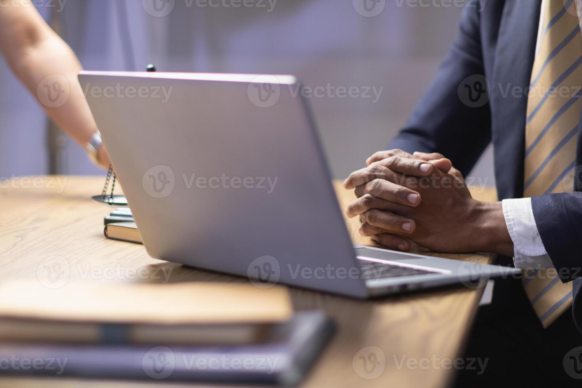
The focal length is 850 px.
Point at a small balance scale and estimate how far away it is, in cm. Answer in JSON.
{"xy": [111, 174], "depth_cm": 115.9}
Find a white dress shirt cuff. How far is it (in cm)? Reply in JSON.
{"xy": [525, 235], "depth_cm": 92.7}
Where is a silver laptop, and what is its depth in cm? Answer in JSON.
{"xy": [242, 183], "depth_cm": 75.9}
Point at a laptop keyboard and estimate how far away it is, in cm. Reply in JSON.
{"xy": [388, 270], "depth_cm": 81.2}
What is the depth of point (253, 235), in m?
0.783
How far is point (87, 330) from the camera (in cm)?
63.9
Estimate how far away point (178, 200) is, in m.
0.815
